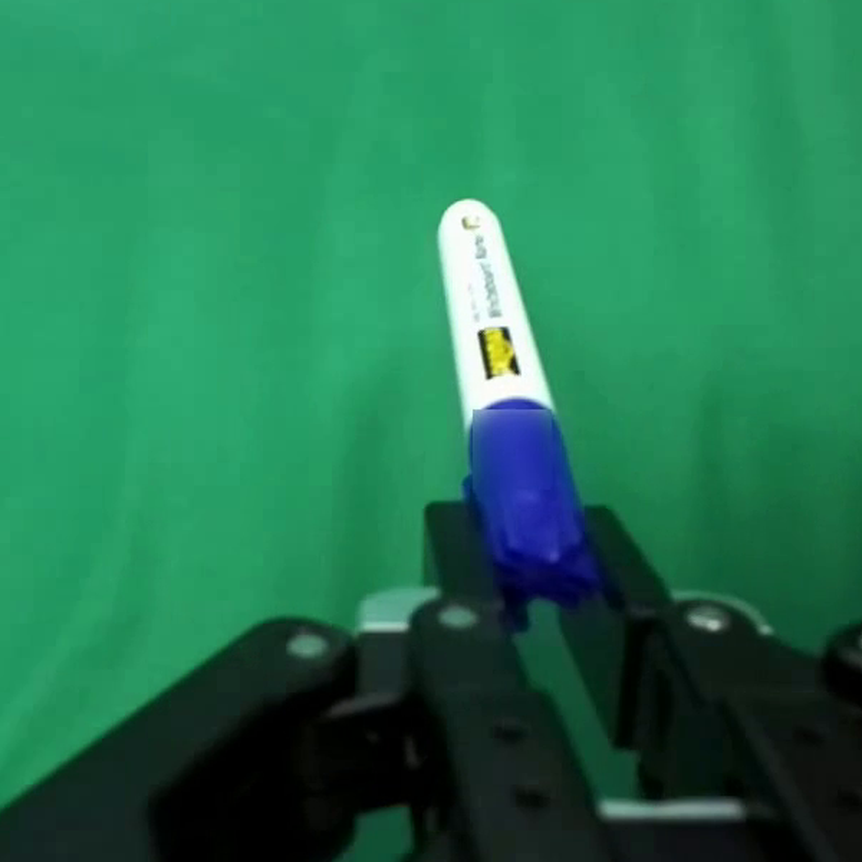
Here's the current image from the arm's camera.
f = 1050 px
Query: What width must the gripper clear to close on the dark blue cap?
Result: about 0.6 inches
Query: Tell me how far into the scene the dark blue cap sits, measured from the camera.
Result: about 6.2 inches
